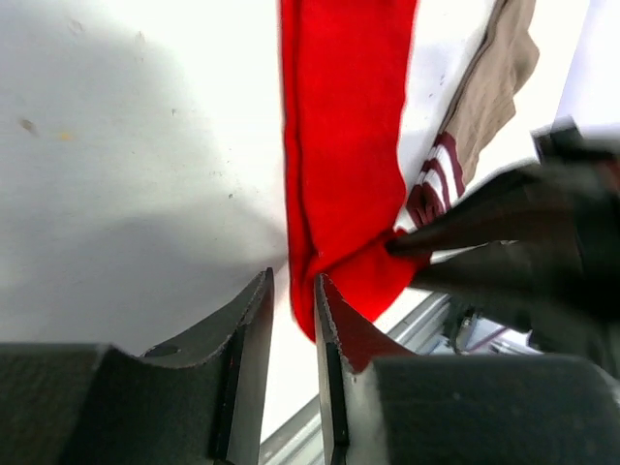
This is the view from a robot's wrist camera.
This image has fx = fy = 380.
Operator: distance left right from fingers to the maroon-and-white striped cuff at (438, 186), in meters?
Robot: It comes to 0.092 meters to the right.
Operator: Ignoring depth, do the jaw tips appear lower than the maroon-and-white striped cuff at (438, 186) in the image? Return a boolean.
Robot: True.
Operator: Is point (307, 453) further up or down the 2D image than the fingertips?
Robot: In the 2D image, point (307, 453) appears further down.
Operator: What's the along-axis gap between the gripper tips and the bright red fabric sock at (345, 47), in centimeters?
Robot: About 7.2 centimeters.
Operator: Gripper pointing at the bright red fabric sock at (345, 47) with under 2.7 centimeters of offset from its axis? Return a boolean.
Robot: False
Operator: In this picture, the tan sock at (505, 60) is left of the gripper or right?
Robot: Right!
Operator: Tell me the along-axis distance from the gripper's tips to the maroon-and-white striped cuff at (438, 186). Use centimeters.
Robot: Around 10.9 centimeters forward.
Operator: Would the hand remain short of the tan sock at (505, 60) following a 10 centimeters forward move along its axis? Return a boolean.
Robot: True
